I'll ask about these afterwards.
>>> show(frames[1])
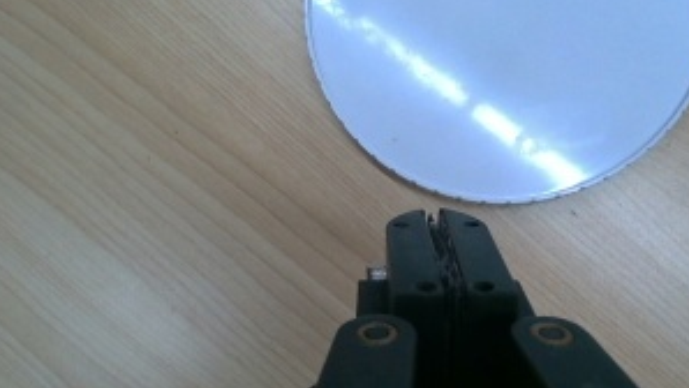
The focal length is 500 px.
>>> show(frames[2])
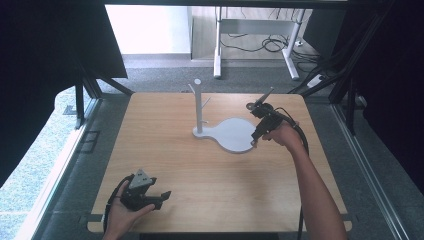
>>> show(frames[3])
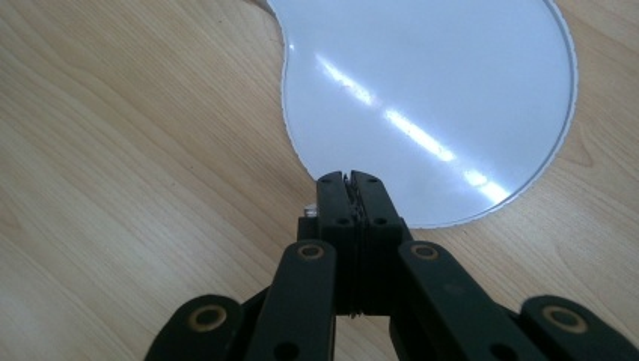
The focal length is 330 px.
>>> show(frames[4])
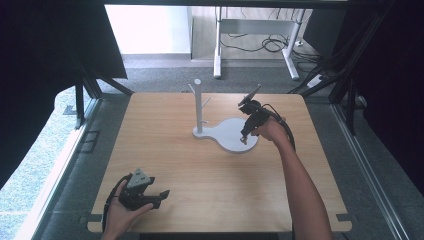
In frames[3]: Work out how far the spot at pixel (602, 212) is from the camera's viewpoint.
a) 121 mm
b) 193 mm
b
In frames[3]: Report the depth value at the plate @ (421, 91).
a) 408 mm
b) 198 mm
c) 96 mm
b
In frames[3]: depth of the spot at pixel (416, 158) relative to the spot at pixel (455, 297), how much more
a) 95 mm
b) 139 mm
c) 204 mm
b
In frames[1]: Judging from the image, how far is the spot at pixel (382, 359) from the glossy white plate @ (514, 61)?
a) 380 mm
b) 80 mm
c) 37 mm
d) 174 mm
d
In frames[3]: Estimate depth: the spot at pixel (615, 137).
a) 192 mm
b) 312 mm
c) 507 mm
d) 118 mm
a
